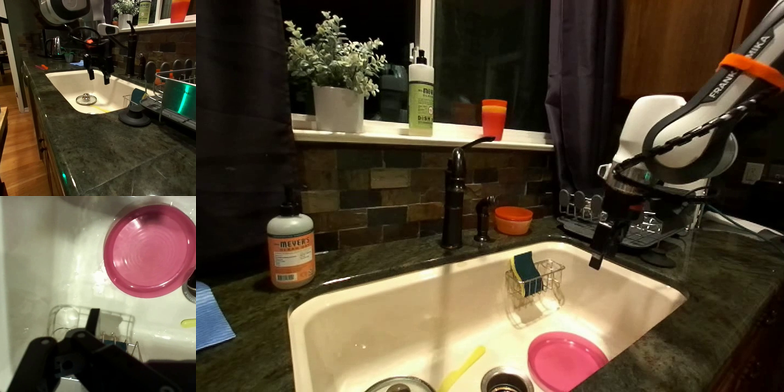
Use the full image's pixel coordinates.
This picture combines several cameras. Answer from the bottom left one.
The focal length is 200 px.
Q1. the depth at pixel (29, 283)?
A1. roughly 32.0cm

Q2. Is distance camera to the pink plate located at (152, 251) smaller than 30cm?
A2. nope

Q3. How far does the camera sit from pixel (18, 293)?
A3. roughly 28.4cm

